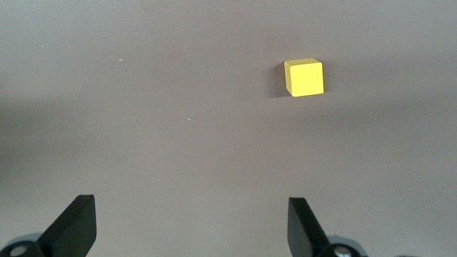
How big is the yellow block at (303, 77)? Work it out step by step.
Real size ≈ 5.4 cm
Edge pixels: (286, 79), (322, 75)
Size in pixels = √((322 - 286)² + (79 - 75)²) = 36 px
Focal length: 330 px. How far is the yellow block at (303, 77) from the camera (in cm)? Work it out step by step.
Distance from the camera = focal length × real size / size in pixels = 330 × 5.4 / 36 = 49.5 cm
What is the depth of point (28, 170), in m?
0.597
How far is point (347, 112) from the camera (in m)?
0.563
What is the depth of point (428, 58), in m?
0.538
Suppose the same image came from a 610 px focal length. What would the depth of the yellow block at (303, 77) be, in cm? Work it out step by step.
Distance from the camera = focal length × real size / size in pixels = 610 × 5.4 / 36 = 91.5 cm
